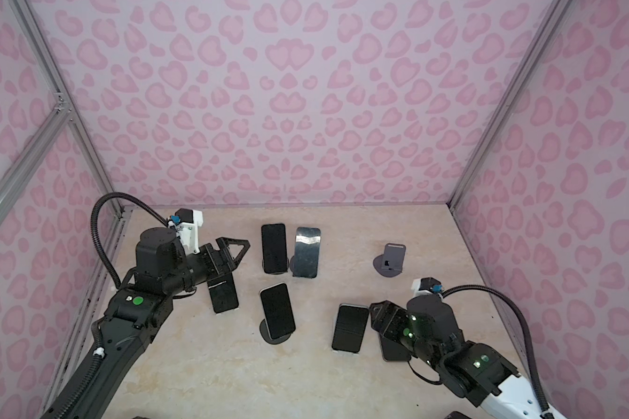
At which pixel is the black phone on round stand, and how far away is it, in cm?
(276, 300), 83.7 cm
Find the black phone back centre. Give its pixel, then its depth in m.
(274, 237), 0.995 m
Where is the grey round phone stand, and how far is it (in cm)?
(390, 264), 102.7 cm
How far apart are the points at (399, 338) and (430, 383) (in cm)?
9.9
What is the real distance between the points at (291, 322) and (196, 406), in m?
0.295
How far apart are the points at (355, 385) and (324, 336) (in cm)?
13.8
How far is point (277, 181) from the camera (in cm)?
118.7
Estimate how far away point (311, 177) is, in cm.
117.6
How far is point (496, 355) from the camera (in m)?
0.541
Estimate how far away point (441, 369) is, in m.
0.563
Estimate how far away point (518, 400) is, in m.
0.490
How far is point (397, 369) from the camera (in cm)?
87.3
